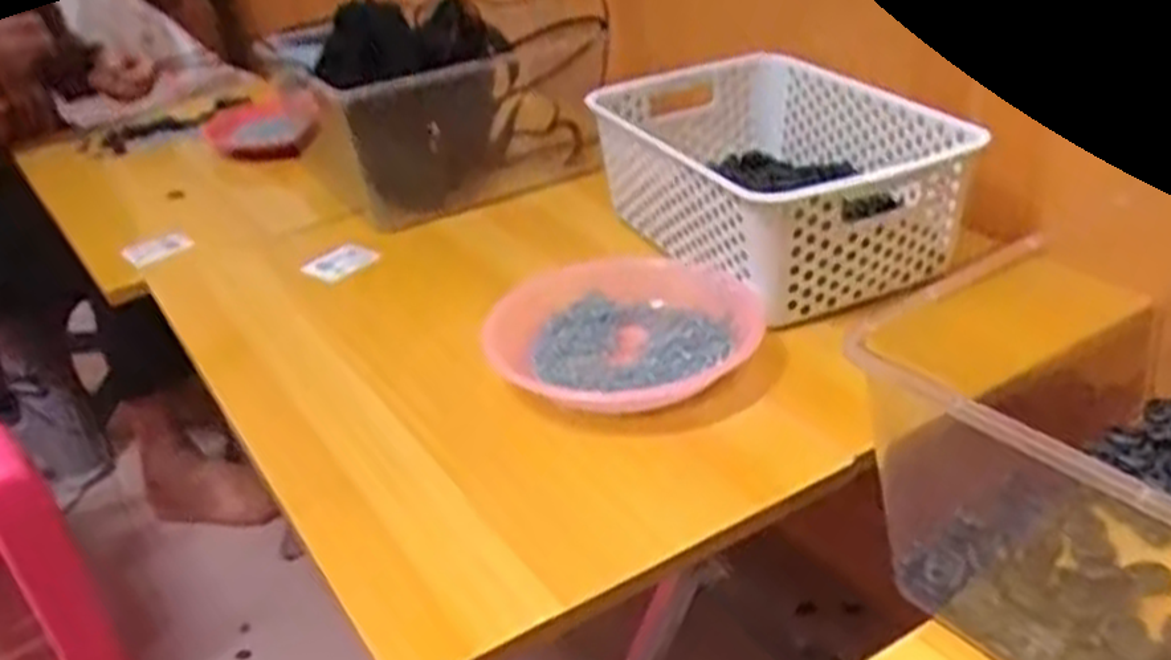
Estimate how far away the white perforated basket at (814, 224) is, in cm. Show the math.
Edge pixels: (586, 105), (956, 240)
Real span ≈ 32.3 cm
Span in the image = √((956 − 586)² + (240 − 105)²) = 394 px
Focal length ≈ 1040 px
Distance = focal length × real span / span in the image = 1040 × 32.3 / 394 = 85.3 cm
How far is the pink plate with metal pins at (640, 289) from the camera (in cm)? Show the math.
Edge pixels: (480, 331), (766, 331)
Real span ≈ 20.6 cm
Span in the image = 766 − 480 = 286 px
Distance = focal length × real span / span in the image = 1040 × 20.6 / 286 = 74.9 cm
